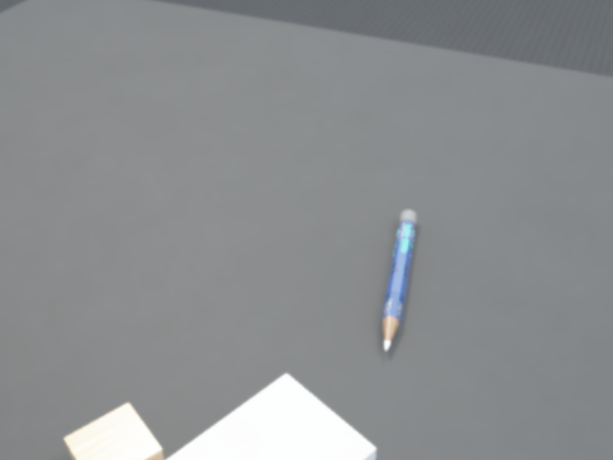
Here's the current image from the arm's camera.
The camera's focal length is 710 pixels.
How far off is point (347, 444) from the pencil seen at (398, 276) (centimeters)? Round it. It's about 14 centimeters.
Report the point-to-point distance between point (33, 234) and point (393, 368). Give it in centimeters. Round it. approx 25 centimeters
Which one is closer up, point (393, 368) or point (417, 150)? Point (393, 368) is in front.
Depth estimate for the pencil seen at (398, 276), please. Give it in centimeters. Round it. Around 41 centimeters.
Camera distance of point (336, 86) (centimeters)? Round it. Its depth is about 62 centimeters.
